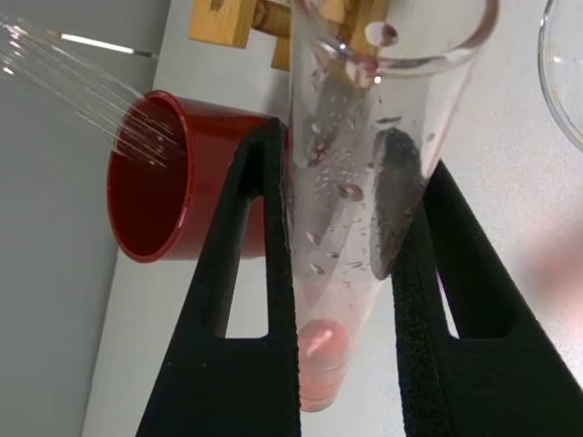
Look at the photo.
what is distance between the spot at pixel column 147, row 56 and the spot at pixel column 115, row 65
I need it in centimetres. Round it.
I get 3 centimetres.
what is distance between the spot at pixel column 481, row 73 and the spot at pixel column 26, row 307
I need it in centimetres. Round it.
I get 38 centimetres.
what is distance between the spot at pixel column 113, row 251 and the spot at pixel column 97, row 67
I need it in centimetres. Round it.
I get 15 centimetres.
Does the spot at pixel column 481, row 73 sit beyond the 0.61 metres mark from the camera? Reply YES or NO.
NO
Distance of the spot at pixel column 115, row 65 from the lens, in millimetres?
Around 466 millimetres.
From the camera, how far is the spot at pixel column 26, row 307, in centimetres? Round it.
Somewhere near 48 centimetres.
